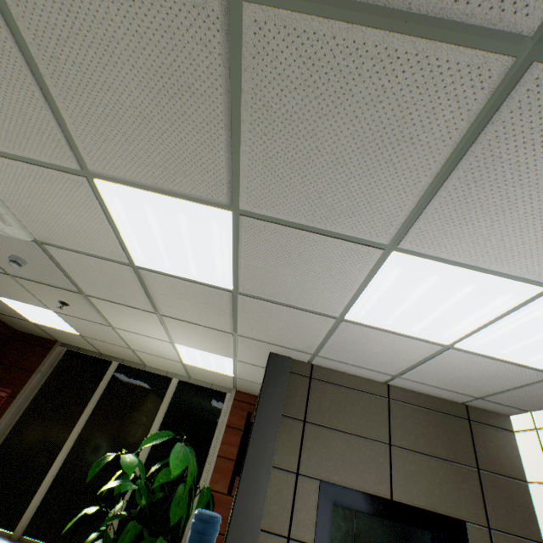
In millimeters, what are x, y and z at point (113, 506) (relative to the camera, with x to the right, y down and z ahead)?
(-2525, 3743, 4332)

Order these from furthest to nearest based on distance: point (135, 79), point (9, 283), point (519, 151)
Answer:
point (9, 283), point (135, 79), point (519, 151)

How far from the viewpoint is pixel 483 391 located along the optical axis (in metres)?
3.04

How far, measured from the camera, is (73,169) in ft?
5.86

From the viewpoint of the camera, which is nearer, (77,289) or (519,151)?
(519,151)

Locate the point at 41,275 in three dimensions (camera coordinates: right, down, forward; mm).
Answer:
(-2772, 46, 3268)

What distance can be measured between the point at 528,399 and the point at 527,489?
3.38 feet

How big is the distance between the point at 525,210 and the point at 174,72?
1.75 meters

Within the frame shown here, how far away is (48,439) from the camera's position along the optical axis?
5086 millimetres

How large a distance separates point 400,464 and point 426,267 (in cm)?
253

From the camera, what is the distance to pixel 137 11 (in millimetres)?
1038

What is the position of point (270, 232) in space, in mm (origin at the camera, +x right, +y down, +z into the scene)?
(-8, -263, 1812)

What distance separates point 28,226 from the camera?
2.46 m

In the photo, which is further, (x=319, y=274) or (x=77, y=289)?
(x=77, y=289)

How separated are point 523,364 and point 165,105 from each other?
11.0 ft

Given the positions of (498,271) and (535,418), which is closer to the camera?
(498,271)

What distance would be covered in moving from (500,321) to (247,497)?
2.76 m

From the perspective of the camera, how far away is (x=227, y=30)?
1.02m

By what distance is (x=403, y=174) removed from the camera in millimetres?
1302

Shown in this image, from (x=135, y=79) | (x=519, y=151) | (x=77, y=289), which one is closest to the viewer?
(x=519, y=151)

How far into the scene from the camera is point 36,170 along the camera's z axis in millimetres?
1858

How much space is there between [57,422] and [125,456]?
210 cm

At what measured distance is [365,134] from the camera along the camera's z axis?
120 cm
